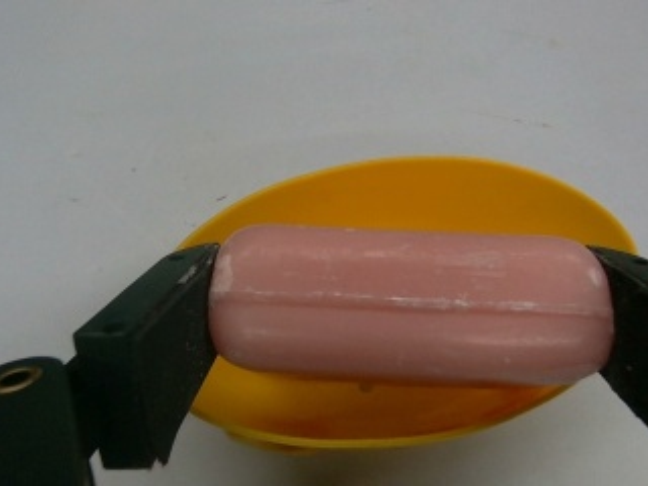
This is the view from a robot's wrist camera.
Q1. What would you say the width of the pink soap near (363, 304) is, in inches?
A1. About 1.0 inches.

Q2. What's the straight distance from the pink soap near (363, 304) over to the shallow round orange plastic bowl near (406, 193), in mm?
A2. Just about 66 millimetres.

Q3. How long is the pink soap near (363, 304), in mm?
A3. I'd say 71 millimetres.

